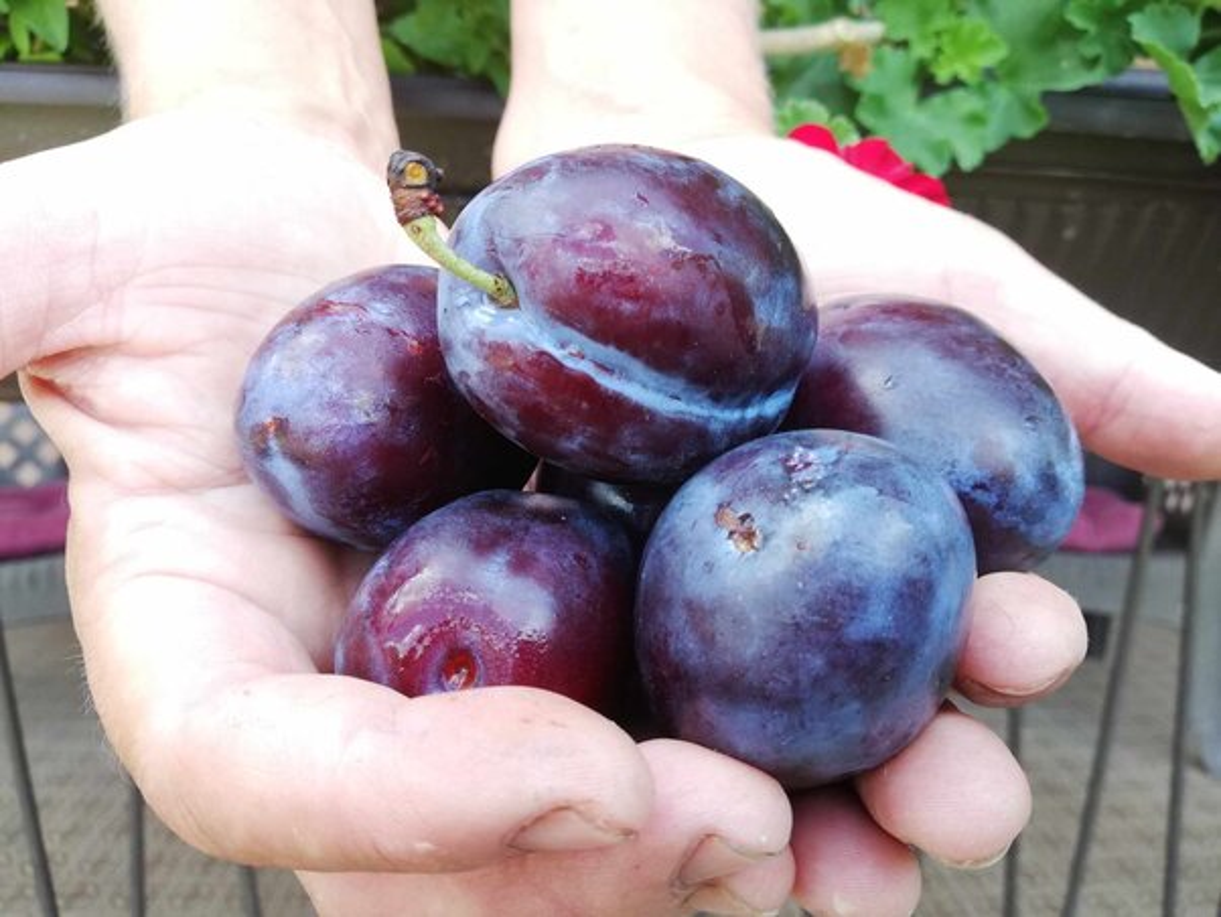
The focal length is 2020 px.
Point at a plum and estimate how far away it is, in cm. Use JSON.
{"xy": [619, 307], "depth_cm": 28.2}
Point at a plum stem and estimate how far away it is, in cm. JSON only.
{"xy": [424, 224], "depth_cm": 27.7}
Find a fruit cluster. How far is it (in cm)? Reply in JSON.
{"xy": [658, 463], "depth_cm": 29.3}
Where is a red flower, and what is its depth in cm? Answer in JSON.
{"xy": [875, 161], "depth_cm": 44.1}
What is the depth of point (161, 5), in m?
0.464
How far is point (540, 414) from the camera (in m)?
0.289
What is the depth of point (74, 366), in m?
0.361
